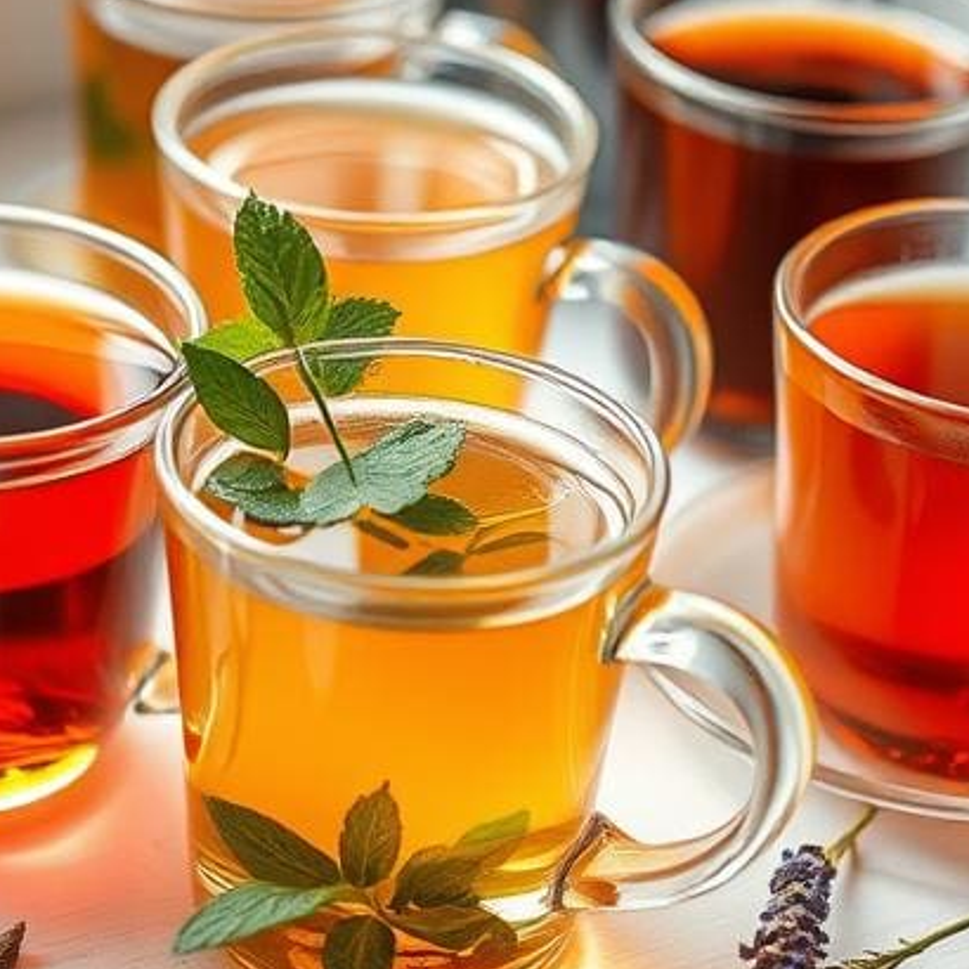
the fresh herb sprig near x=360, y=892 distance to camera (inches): 27
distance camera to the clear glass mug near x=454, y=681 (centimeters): 68
